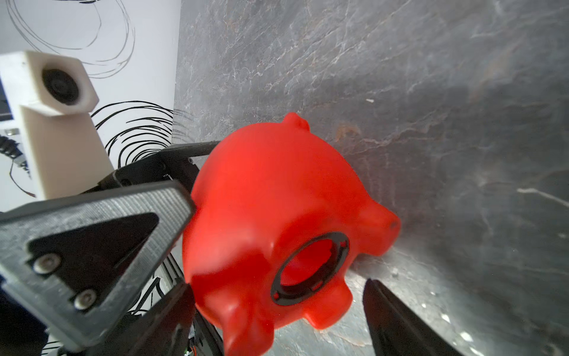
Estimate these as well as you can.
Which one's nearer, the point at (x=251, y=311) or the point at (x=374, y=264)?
the point at (x=251, y=311)
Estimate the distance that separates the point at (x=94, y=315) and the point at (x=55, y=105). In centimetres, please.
11.1 centimetres
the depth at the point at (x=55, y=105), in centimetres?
11.6 centimetres
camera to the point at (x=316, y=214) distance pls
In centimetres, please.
7.9 centimetres
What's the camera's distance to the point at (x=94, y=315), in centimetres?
8.8 centimetres
